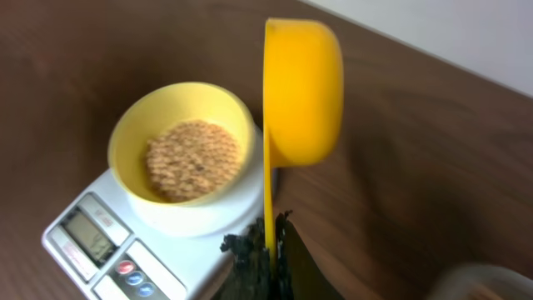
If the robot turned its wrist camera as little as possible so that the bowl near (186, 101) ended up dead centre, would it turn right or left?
Left
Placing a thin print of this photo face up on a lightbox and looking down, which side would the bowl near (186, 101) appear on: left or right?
Left
